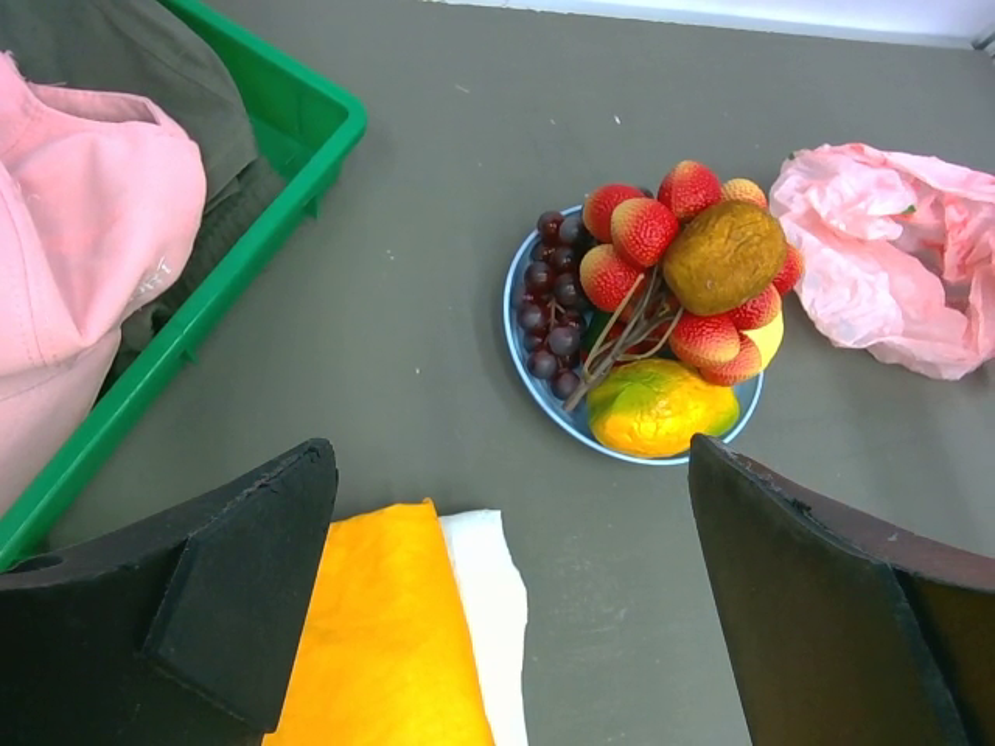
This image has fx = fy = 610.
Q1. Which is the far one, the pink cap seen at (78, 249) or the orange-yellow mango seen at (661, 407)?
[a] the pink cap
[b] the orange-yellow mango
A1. [b] the orange-yellow mango

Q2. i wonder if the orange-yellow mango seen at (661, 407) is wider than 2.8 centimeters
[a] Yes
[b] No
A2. [a] Yes

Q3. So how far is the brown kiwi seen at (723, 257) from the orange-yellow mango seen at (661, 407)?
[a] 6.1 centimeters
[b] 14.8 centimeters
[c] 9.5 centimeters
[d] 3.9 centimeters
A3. [c] 9.5 centimeters

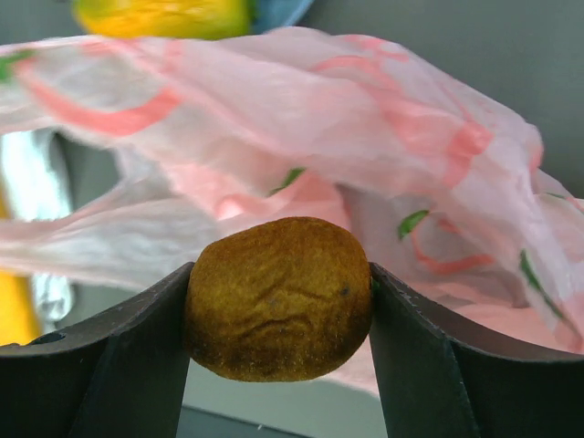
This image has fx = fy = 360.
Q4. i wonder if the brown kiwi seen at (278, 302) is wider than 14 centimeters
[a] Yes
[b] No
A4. [b] No

